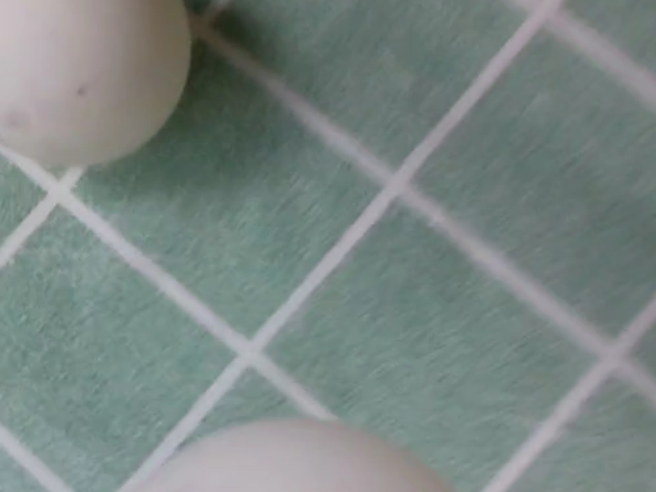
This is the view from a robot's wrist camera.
Prompt: Work out how far the spot at (349, 46) is from the camera's viewpoint.
A: 24.5cm
B: 45.4cm
Response: A

Prompt: What distance is the spot at (348, 253) from the camera at?
A: 23.4cm
B: 12.2cm
Response: A

Prompt: Depth to the spot at (172, 223), please.
A: 63.7cm
B: 14.5cm
C: 23.8cm
D: 38.9cm
Response: C

Prompt: How far would I have to move to get from the spot at (219, 143) to the spot at (348, 253) in a straight line?
A: 2.4cm
B: 3.5cm
Response: B

Prompt: What's the 3D distance the spot at (172, 223) to the spot at (349, 46)?
A: 1.1cm
B: 3.1cm
C: 5.1cm
D: 1.9cm
Response: C

Prompt: Tell me the distance from the viewpoint to the spot at (368, 306).
A: 48.8cm
B: 23.1cm
Response: B

